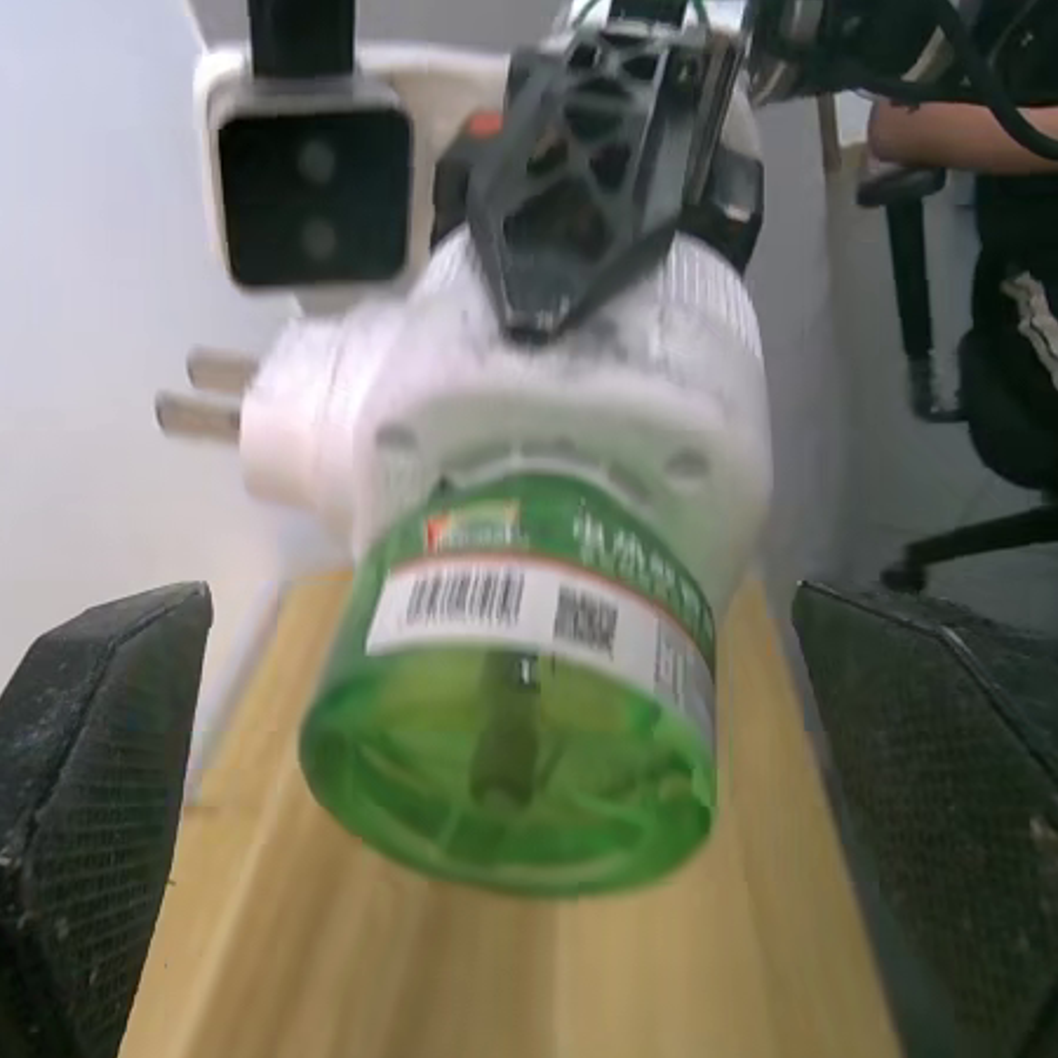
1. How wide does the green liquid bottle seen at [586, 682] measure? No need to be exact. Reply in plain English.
The span of the green liquid bottle seen at [586, 682] from edge to edge is 4 cm.
